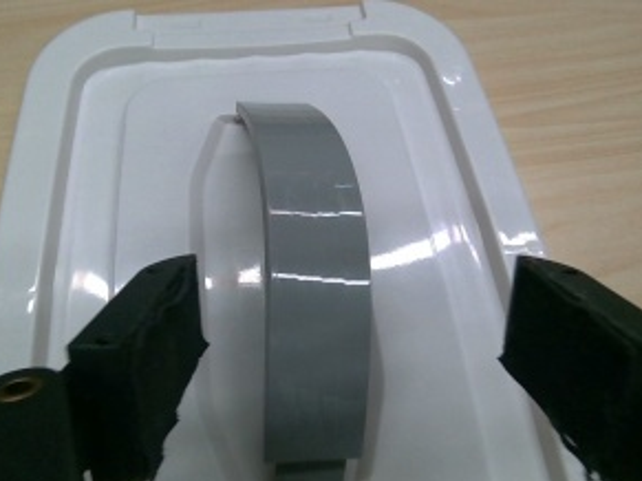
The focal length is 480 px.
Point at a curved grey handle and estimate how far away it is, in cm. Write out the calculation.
Position in the image: (318, 270)
Edge pixels: (267, 302), (370, 294)
Size in the image = √((370 − 267)² + (302 − 294)²) = 103 px
Actual size ≈ 2.3 cm
Depth = focal length × actual size ÷ size in the image = 480 × 2.3 ÷ 103 = 10.7 cm
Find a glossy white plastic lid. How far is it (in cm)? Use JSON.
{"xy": [142, 78], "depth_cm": 18.8}
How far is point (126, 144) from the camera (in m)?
0.174
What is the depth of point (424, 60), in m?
0.191
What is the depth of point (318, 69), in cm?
19.1
